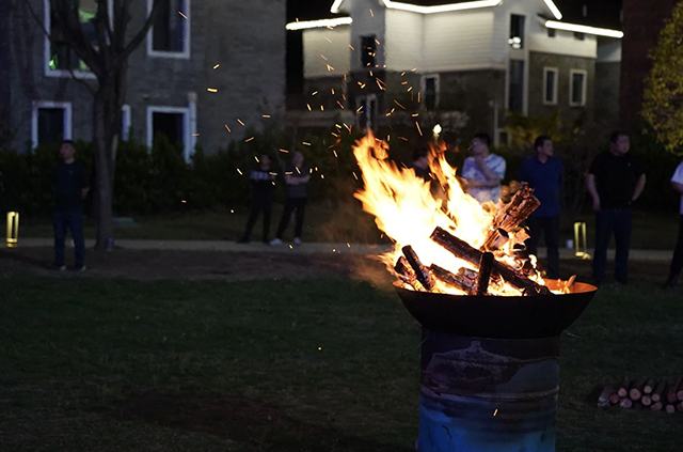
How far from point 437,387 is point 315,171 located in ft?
71.9

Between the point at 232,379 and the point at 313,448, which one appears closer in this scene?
the point at 313,448

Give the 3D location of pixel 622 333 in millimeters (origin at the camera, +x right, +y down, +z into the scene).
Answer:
(2697, 1034, 9461)

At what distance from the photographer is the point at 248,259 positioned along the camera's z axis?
592 inches

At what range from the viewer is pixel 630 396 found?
22.5 feet

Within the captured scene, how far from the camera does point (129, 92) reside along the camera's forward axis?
87.1 ft

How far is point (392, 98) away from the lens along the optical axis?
3030cm

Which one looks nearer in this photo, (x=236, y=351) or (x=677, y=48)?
(x=236, y=351)

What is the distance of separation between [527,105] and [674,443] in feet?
112

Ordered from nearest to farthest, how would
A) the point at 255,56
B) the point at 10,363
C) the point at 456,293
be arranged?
the point at 456,293 < the point at 10,363 < the point at 255,56

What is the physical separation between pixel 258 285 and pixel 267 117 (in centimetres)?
1596

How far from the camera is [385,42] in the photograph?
36.9 meters

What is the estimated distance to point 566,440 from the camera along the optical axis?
6.09m

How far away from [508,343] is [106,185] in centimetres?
1117

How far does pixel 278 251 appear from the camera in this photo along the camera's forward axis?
53.3ft

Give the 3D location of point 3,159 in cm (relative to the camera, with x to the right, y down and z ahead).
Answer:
(-781, -153, 2280)

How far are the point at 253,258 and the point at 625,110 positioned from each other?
2089cm

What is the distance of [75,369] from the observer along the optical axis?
7680mm

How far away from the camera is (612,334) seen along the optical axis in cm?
941

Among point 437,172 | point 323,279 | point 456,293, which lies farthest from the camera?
point 323,279

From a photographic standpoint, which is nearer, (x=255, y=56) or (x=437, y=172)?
(x=437, y=172)

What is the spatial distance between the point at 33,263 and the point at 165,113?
45.9 feet

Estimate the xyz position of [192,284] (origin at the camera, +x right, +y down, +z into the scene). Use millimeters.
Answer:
(-1864, 735, 12352)
